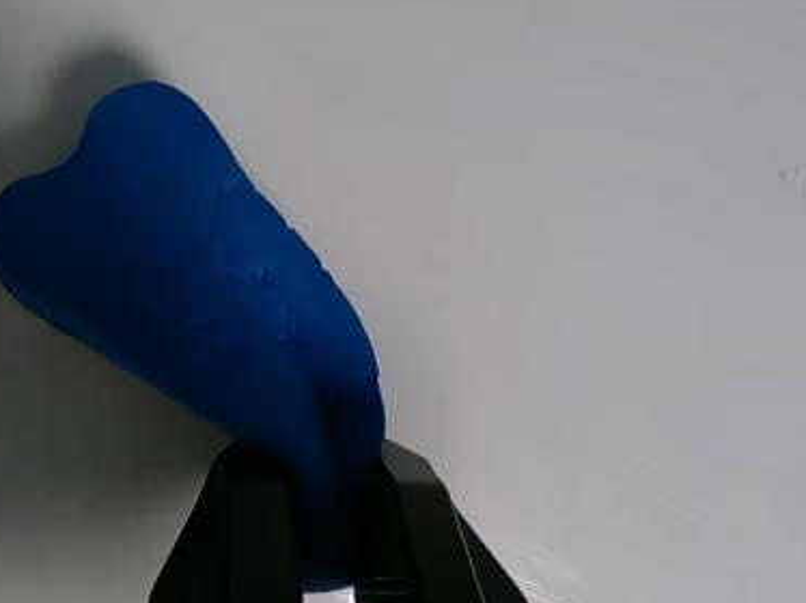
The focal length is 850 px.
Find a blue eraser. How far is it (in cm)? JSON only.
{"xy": [195, 319], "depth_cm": 11.7}
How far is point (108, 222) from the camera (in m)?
0.116
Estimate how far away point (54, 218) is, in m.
0.117
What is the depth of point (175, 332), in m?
0.118
